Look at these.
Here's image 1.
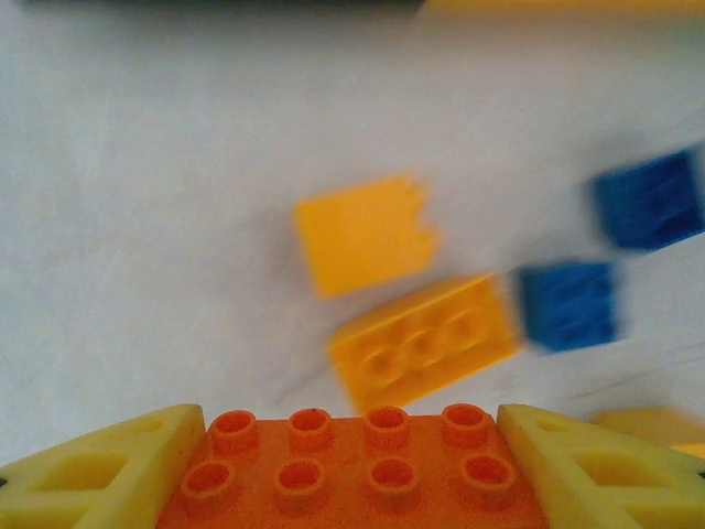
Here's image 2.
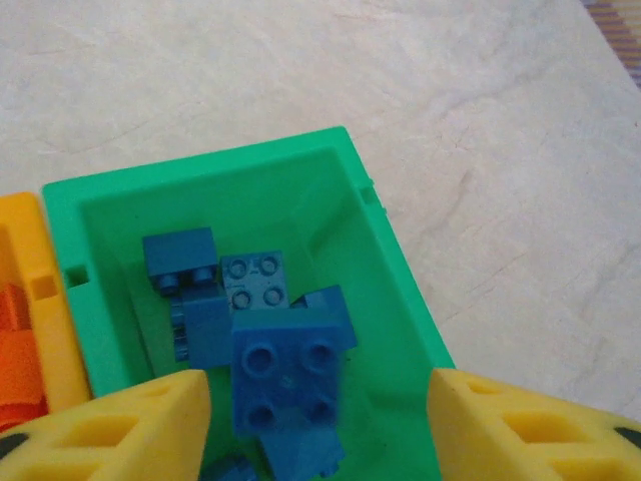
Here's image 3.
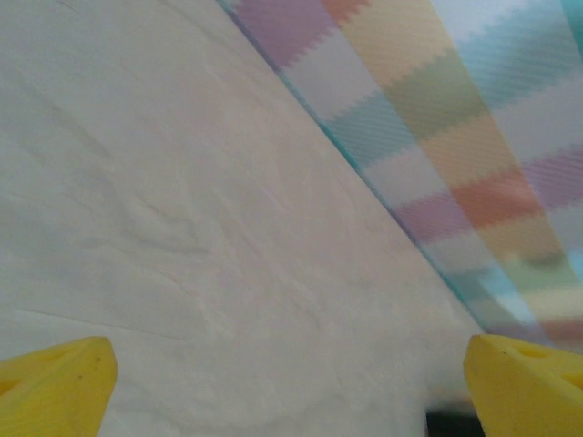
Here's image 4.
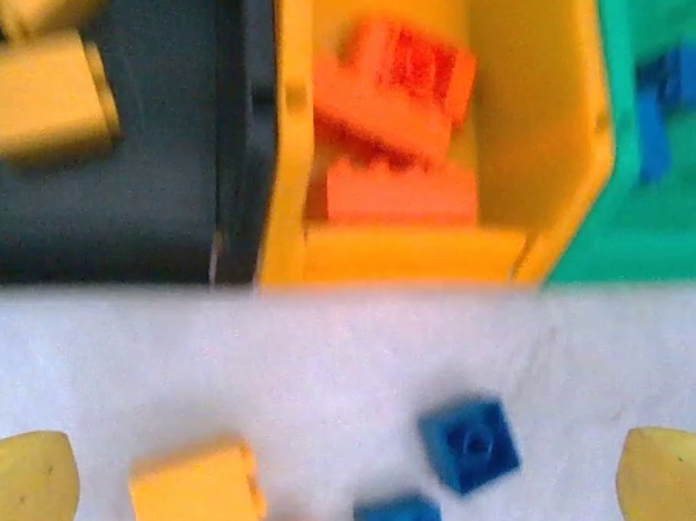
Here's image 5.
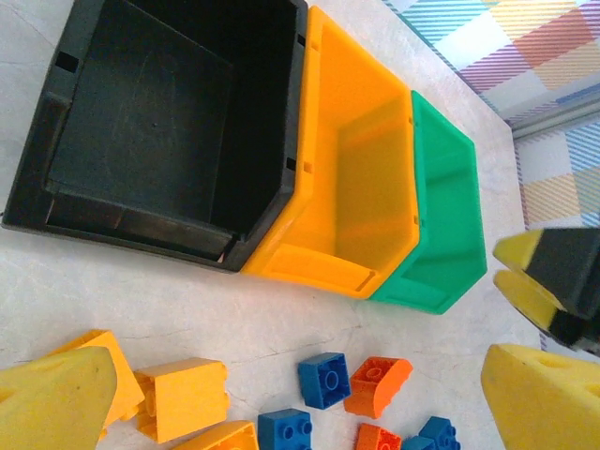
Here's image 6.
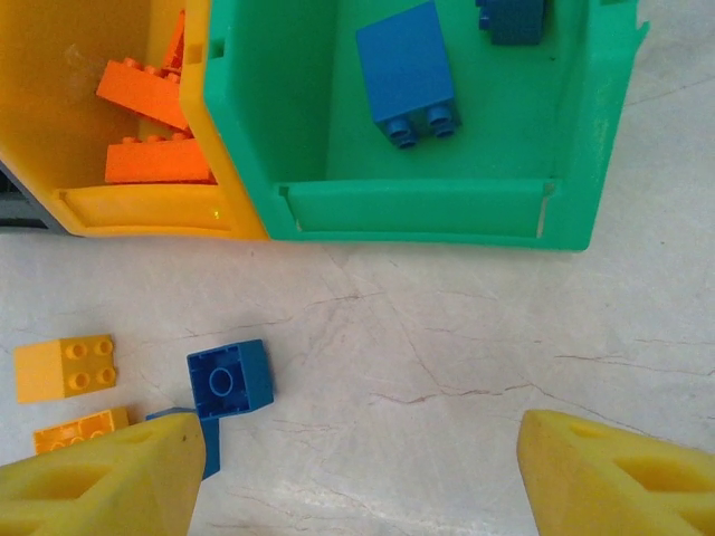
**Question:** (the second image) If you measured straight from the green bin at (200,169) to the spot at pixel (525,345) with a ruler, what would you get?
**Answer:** Approx. 23 cm

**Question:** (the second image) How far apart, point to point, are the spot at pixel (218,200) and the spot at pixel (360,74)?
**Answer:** Approx. 18 cm

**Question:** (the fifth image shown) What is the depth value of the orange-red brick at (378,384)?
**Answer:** Approx. 29 cm

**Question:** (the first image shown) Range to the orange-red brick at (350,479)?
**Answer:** Approx. 7 cm

